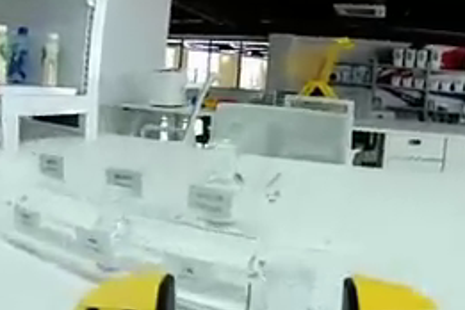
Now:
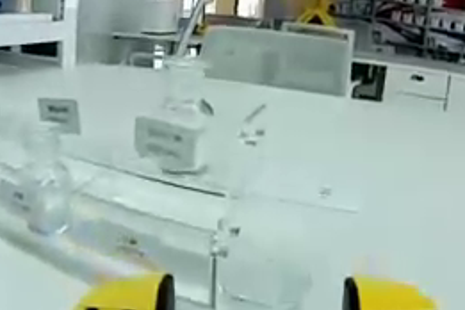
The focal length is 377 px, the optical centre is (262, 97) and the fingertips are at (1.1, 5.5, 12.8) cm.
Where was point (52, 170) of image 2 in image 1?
[117, 223]
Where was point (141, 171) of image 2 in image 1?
[185, 222]
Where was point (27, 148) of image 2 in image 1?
[94, 206]
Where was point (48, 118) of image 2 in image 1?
[114, 183]
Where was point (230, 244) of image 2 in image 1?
[259, 272]
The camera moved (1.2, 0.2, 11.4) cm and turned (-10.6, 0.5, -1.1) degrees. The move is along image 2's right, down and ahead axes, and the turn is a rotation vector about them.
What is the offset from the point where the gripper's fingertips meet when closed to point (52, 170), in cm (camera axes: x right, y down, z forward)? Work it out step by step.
In image 1: (117, 223)
Lens distortion: too large to triangulate
Depth by eye ~ 26.4 cm
Right of the camera ~ -16.8 cm
Down from the camera ~ 5.8 cm
From the fingertips = (right, down, depth) - fingertips = (-16.8, 5.8, 26.4) - (1.1, 5.5, 12.8) = (-17.9, 0.3, 13.6) cm
Between the fingers? no
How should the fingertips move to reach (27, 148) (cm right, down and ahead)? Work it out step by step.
In image 1: (94, 206)
Lens distortion: too large to triangulate
Depth by eye ~ 27.5 cm
Right of the camera ~ -20.1 cm
Down from the camera ~ 4.4 cm
From the fingertips = (right, down, depth) - fingertips = (-20.1, 4.4, 27.5) - (1.1, 5.5, 12.8) = (-21.2, -1.1, 14.7) cm
Between the fingers? no
